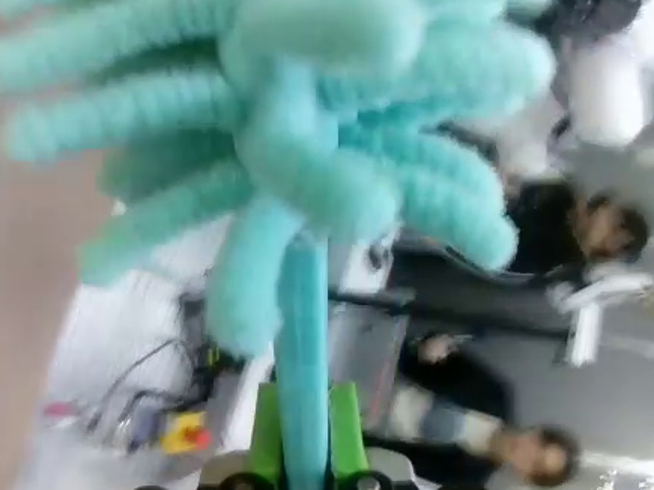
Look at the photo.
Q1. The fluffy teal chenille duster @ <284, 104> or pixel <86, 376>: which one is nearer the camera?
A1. The fluffy teal chenille duster @ <284, 104>, it seems.

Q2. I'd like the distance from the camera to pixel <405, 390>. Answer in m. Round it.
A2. Its depth is about 1.95 meters.

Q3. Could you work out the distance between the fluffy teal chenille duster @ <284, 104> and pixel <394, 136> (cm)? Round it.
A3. My estimate is 2 centimeters.

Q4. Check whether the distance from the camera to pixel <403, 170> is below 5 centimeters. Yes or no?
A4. No

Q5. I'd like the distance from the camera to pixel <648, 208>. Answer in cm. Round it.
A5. About 273 centimeters from the camera.

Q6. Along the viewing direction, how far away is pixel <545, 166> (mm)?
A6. It's about 958 millimeters away.

